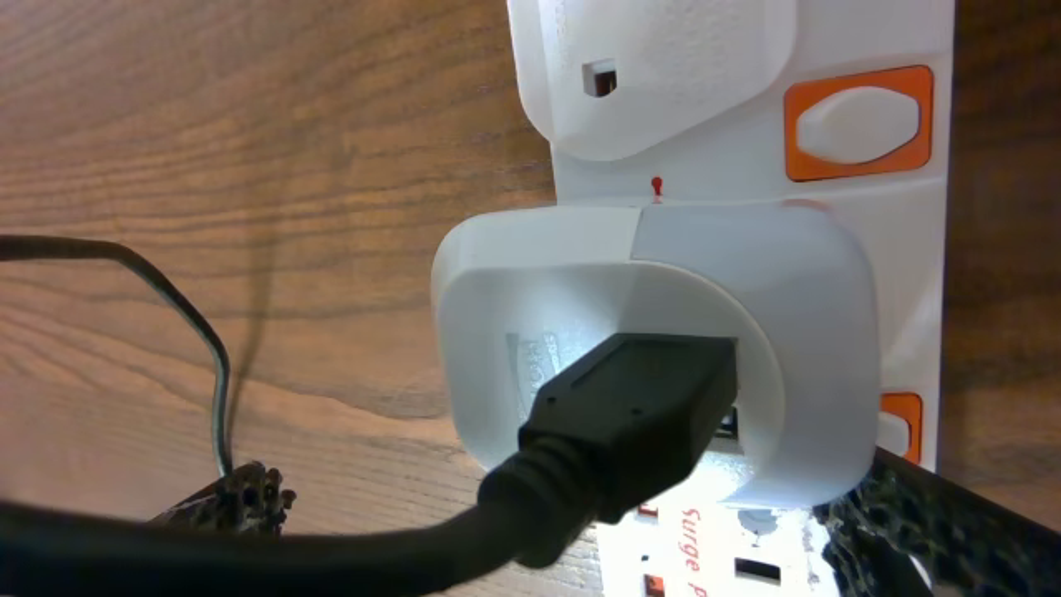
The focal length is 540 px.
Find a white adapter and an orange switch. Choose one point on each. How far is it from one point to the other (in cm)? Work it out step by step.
White adapter: at (663, 315), depth ≈ 6.9 cm
Orange switch: at (854, 123), depth ≈ 8.3 cm
Gap across the image ≈ 4.5 cm
Depth gap = 8.3 − 6.9 = 1.4 cm
Straight-line distance = √(gap across the image² + depth gap²) = √(4.5² + 1.4²) = 4.7 cm
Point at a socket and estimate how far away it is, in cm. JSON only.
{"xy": [862, 52], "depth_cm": 8.1}
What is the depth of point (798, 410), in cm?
6.6
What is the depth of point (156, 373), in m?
0.26
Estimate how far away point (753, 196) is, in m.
0.09
